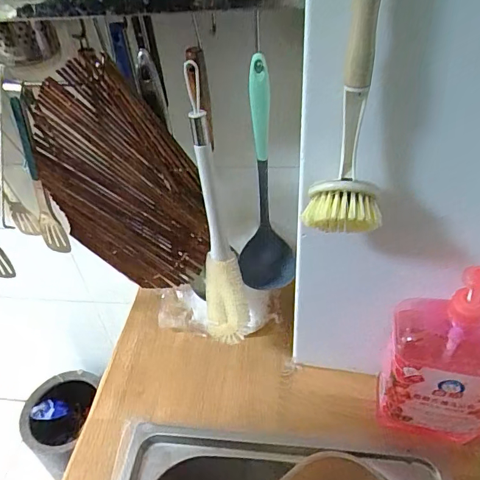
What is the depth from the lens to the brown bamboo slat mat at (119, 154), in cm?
55.3
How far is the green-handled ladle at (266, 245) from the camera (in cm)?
53.4
